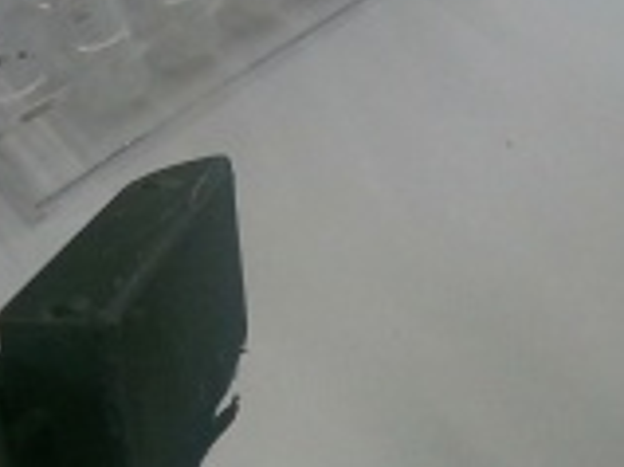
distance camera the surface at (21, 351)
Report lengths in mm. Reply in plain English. That's 74 millimeters.
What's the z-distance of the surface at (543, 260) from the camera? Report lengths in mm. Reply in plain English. Its depth is about 200 millimeters.
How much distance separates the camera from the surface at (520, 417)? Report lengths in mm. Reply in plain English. Approximately 179 millimeters.
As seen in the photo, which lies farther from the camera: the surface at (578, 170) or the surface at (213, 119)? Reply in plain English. The surface at (213, 119) sits farther back.
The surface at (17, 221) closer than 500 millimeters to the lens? yes
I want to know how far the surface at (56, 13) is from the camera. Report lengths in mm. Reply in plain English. I'd estimate 214 millimeters.
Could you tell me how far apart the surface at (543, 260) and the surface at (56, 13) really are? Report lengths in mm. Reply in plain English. 130 millimeters or so.
